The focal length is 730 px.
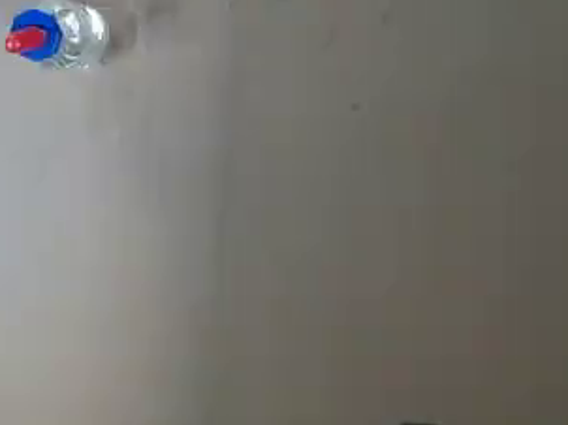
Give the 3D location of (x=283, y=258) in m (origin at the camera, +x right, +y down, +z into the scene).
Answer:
(-0.002, 0.039, 0.632)

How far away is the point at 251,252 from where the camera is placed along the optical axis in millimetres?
632

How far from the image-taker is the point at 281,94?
23.67 inches

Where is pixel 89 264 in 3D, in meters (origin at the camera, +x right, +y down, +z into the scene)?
(-0.172, 0.046, 0.636)

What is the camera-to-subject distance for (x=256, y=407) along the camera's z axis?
26.13 inches

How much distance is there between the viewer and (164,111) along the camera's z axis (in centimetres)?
60.5

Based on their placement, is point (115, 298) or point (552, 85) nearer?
point (552, 85)

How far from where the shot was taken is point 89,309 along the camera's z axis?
0.65 metres

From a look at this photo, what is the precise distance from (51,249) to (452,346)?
1.182 ft

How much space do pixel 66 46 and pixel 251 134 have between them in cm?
16.9

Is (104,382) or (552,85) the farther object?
(104,382)

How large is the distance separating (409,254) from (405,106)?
0.13 metres

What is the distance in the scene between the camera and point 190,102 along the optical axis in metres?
0.60

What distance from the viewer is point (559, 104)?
60.0cm

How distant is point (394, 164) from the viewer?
0.61 m

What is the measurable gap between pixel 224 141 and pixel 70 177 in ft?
0.45

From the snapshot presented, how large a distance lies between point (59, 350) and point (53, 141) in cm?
19.1

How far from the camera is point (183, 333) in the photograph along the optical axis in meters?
0.65

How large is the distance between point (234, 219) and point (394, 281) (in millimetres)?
147

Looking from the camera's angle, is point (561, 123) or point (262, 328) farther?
point (262, 328)

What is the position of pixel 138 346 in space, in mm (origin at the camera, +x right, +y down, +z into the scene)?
(-132, 121, 653)
